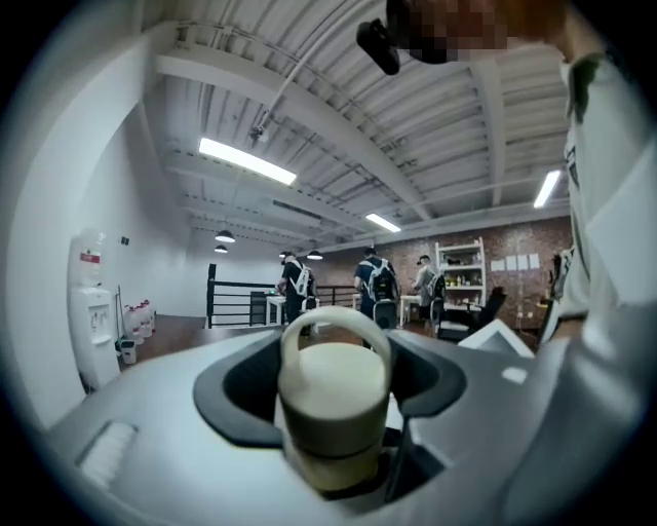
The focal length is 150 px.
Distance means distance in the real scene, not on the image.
Query: Judging from the image, how far is pixel (460, 256) from pixel (213, 211)? Answer in a sentence.
Result: I'd say 627 centimetres.
Query: please estimate depth for pixel (343, 141)
Tell me briefly.
Result: Roughly 143 centimetres.
Query: Which sits further from the lens, pixel (432, 171) or pixel (213, 211)? Answer in a sentence.
Result: Pixel (213, 211) sits farther back.
Query: Quick one: pixel (209, 234) nearer the lens than pixel (460, 256)? (Y/N)
Result: N
Query: How much extra distance from the camera does pixel (380, 235) have compared with pixel (227, 193)? Tell me briefly.
Result: Something like 159 centimetres.
Query: What's the distance between pixel (432, 171) and pixel (209, 234)? Tell me briefly.
Result: About 685 centimetres.
